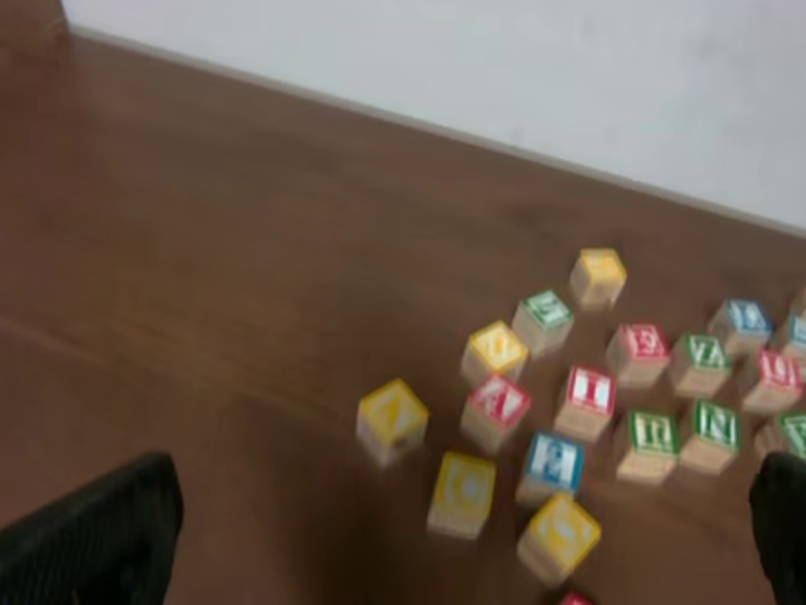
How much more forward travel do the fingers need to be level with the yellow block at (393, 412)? 19.9 centimeters
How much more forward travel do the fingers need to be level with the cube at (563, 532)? 14.7 centimeters
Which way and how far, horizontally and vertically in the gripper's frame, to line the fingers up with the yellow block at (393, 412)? Left by 3.8 centimeters; down by 14.6 centimeters
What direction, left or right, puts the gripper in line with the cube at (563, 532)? Right
